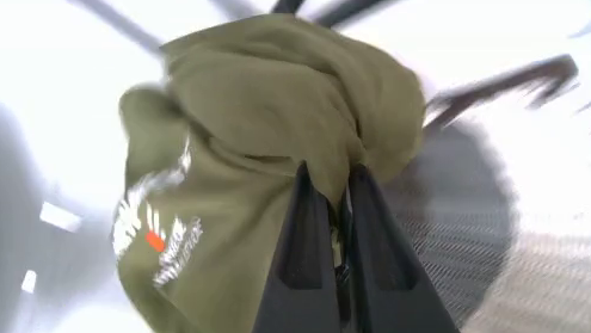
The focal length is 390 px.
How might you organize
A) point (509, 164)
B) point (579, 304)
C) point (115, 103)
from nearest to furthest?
point (579, 304) < point (509, 164) < point (115, 103)

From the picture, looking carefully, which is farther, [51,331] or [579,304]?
[51,331]

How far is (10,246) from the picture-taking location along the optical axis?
1.866 feet

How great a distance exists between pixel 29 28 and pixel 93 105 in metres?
0.131

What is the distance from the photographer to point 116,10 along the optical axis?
0.599m

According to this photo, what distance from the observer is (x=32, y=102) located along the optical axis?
56.8 centimetres

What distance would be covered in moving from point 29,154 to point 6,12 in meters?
0.197

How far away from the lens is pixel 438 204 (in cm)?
63.9

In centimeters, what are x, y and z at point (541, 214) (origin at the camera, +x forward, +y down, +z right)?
(51.3, 6.4, 33.2)

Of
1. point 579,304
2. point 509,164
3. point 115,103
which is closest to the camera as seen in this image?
point 579,304

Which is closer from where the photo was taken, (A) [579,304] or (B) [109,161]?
(A) [579,304]

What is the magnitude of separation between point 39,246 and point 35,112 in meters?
0.201

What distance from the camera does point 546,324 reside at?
1.415 ft

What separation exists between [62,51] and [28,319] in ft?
1.334

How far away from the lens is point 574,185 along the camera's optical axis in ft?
1.592

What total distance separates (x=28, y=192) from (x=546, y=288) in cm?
72.5

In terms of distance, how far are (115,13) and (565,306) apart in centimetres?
72.8

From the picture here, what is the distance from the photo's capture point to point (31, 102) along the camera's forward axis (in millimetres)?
567

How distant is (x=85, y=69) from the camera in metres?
0.591

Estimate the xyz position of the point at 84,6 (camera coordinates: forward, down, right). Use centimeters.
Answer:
(57.9, -23.6, -31.2)

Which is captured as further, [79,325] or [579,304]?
[79,325]

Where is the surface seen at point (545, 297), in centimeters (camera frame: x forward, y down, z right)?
(45.9, 16.0, 30.4)

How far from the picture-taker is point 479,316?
1.604 feet
